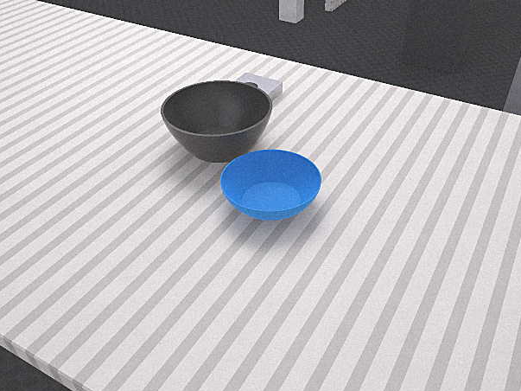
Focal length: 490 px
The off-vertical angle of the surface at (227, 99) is 25°.
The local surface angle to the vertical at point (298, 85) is 90°.
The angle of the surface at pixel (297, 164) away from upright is 27°.
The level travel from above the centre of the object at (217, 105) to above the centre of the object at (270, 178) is 162 mm.
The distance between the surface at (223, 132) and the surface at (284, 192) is 181 mm.
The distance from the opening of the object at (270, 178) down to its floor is 38 mm.
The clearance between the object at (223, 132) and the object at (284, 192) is 19 mm.
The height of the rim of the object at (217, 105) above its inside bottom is 65 mm.
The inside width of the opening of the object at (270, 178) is 131 mm.
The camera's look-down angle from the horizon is 40°.
